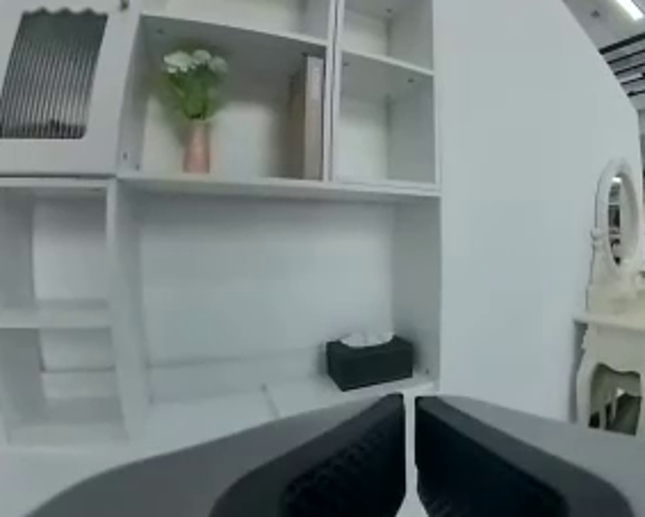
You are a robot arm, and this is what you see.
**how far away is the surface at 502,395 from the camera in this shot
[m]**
Approx. 1.186 m.

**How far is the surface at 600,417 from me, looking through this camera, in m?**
Approx. 1.428 m.

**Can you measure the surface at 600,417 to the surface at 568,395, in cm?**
Approx. 37.2 cm.

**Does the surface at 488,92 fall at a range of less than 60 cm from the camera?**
No.

